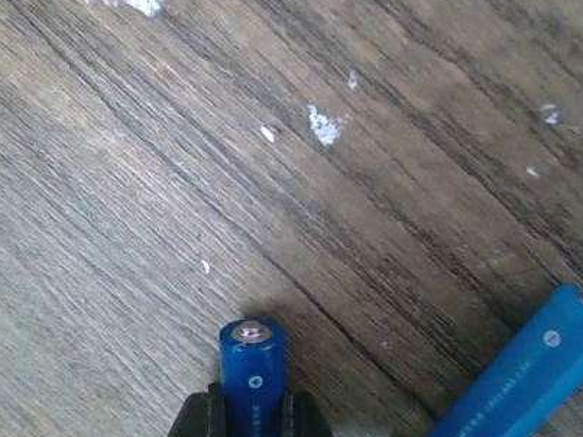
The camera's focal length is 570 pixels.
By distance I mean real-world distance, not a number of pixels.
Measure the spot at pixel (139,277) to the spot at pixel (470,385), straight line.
Around 5.6cm.

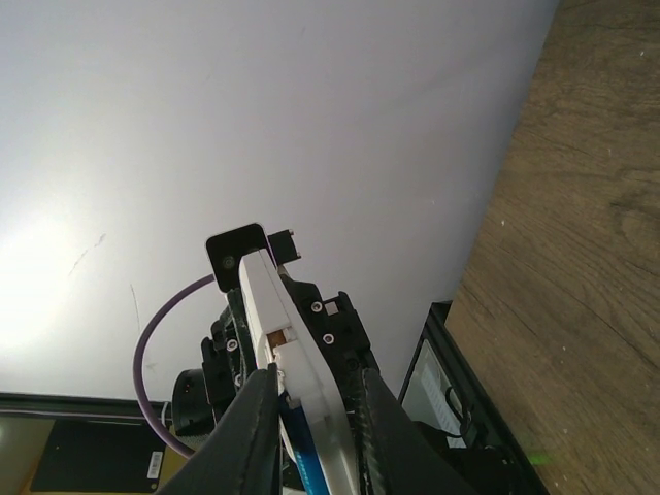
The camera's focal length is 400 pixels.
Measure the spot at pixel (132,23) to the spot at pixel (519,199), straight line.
Around 54.1cm.

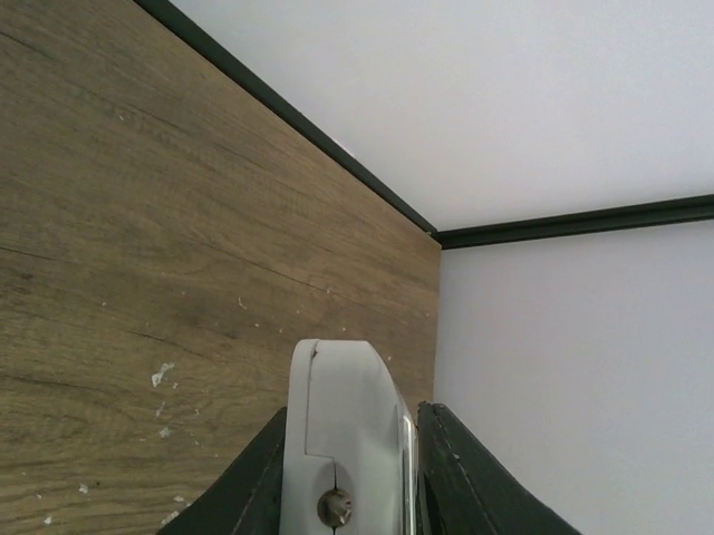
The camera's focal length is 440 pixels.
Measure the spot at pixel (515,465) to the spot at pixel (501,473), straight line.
Around 70.9cm.

